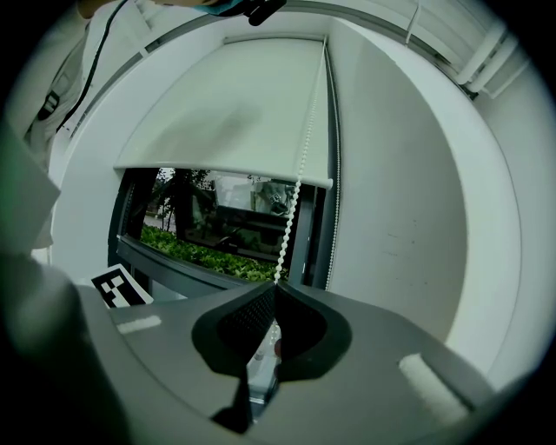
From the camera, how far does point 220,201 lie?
0.638 metres

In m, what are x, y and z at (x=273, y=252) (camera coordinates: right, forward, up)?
(-0.034, 0.672, -0.174)

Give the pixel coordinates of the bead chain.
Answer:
(291, 209)

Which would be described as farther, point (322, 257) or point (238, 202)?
point (238, 202)

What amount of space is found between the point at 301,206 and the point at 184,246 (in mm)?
1002

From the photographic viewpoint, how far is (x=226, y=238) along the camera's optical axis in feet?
2.200

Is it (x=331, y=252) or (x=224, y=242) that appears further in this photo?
(x=224, y=242)

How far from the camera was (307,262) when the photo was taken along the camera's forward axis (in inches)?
11.41

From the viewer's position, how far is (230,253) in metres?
0.684

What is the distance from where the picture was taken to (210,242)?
67.6cm

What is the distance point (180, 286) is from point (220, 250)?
390 millimetres

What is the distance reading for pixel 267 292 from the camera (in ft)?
0.288

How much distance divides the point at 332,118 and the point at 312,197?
0.236 m

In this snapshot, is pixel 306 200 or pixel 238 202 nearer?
pixel 306 200

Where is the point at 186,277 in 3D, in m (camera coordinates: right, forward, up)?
(-0.261, 0.303, -0.164)

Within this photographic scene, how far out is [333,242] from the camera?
0.250 meters

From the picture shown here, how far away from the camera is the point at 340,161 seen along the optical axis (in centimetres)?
27.6

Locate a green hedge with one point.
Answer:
(196, 252)

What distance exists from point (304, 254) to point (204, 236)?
615 mm
